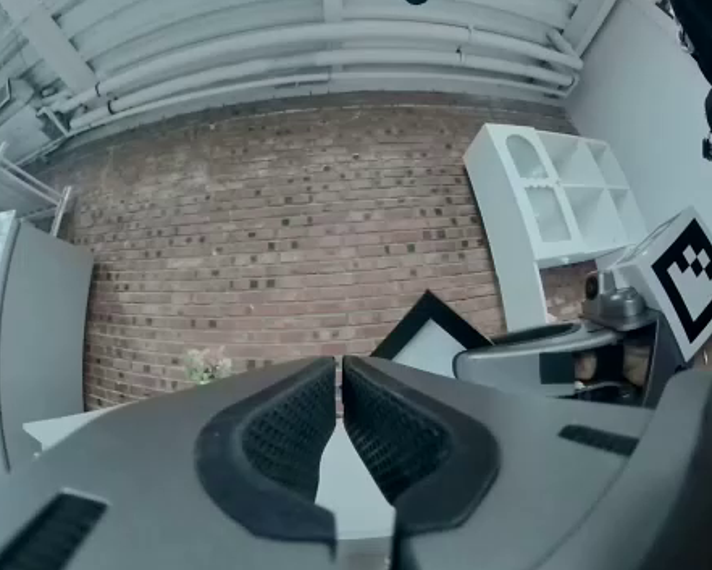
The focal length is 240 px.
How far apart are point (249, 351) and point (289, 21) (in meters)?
1.933

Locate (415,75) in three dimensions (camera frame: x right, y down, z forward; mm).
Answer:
(438, -1395, 1257)

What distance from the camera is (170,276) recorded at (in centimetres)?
109.6

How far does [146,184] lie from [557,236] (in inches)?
90.87

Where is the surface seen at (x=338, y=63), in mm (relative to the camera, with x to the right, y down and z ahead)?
(-91, -1349, 1118)

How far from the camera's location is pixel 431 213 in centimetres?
124.9

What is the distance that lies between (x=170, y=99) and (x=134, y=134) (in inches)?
20.64

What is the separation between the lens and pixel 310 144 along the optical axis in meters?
1.280

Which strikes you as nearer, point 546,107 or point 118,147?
point 118,147

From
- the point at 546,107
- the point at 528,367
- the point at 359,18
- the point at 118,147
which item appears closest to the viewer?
the point at 528,367

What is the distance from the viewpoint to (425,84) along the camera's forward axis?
1410 millimetres

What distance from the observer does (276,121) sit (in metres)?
1.300

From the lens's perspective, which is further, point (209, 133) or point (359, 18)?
point (209, 133)

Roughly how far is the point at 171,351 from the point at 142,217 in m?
0.833

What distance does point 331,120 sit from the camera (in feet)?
4.345

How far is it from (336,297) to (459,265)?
641mm

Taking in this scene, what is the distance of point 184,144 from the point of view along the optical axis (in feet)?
4.049

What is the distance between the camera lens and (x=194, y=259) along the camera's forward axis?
3.671 ft

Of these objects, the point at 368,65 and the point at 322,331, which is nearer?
the point at 322,331

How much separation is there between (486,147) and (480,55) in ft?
2.974

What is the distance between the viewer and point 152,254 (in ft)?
3.633

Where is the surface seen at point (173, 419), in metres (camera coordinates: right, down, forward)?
(-0.048, 0.039, 0.054)

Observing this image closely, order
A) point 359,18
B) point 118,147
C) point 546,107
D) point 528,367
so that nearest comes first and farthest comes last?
1. point 528,367
2. point 359,18
3. point 118,147
4. point 546,107
